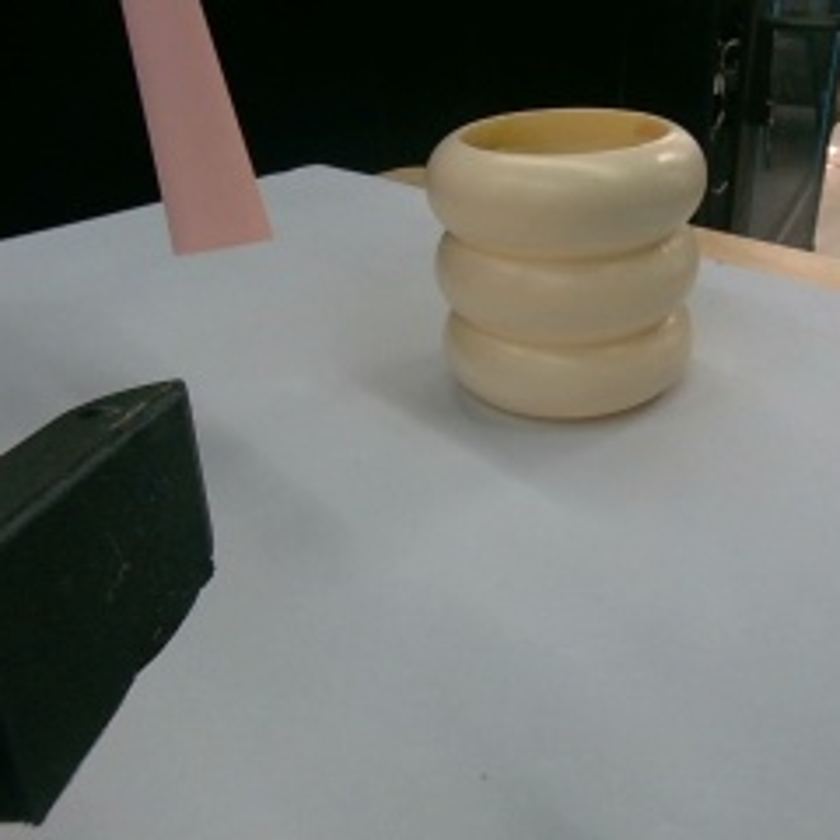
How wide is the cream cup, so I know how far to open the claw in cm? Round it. 10 cm
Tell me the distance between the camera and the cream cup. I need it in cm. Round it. 26 cm
